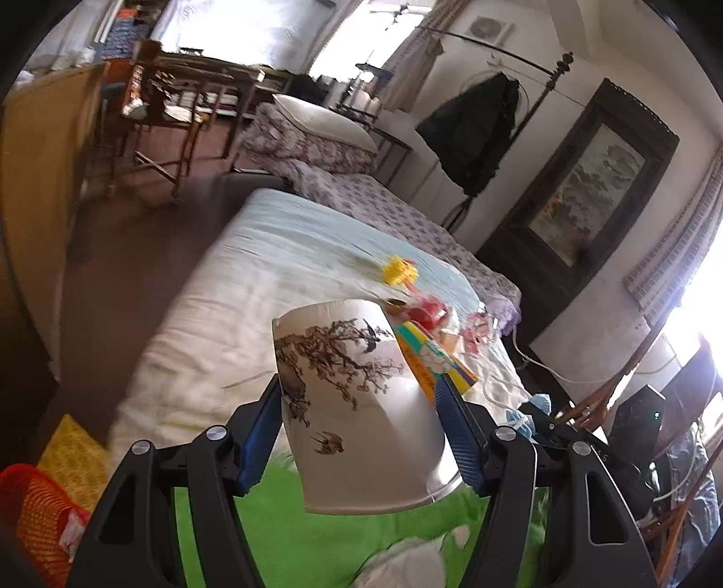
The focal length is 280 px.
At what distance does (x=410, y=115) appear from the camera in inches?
68.37

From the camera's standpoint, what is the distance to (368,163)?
1.630 metres

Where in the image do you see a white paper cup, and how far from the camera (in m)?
(357, 403), 0.088 m

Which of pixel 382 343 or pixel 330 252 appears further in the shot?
pixel 330 252

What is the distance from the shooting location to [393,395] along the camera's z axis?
0.304 ft

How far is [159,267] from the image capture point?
32.23 inches

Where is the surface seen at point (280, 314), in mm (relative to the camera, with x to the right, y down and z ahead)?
(-80, 6, 263)

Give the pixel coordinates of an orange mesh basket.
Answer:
(36, 511)

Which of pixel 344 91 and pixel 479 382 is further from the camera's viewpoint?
pixel 344 91

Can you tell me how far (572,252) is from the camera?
113.3cm

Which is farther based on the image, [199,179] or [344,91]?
[344,91]

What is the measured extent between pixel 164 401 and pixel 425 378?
241 mm

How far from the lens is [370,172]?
5.512ft

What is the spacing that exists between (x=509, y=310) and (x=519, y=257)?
0.671m

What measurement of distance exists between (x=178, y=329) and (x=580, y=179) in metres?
1.714

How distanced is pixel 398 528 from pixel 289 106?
5.569 ft

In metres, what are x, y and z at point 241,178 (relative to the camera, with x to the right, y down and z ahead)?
(-0.807, -0.859, 1.589)

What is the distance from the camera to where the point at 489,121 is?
980 millimetres

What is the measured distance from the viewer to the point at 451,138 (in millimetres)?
1034
